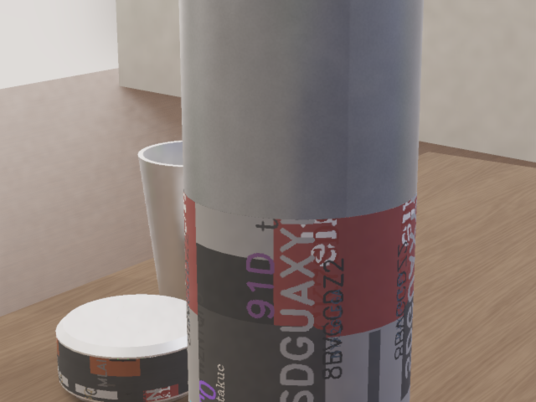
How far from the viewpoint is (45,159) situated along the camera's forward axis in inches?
170.65

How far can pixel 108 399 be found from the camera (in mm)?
567

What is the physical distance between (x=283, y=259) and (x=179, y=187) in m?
0.31

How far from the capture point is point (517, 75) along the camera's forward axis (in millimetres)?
4242

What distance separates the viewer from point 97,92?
5.80 metres

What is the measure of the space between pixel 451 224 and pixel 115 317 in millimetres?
375

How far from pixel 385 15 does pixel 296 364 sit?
12.5cm

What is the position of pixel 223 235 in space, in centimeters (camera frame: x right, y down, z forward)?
(-1.6, 1.2, 37.9)

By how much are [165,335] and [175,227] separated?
0.12 meters

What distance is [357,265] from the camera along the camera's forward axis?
37.6cm

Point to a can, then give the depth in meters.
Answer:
(125, 349), 0.561 meters

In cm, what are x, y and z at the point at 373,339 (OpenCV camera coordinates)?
(3.8, 5.0, 38.8)

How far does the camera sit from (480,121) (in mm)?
4405

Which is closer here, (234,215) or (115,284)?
(234,215)

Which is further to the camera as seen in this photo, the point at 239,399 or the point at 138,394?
the point at 138,394

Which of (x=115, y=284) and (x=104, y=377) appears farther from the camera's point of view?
(x=115, y=284)

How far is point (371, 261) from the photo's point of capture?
379 millimetres

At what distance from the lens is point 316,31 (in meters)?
0.35
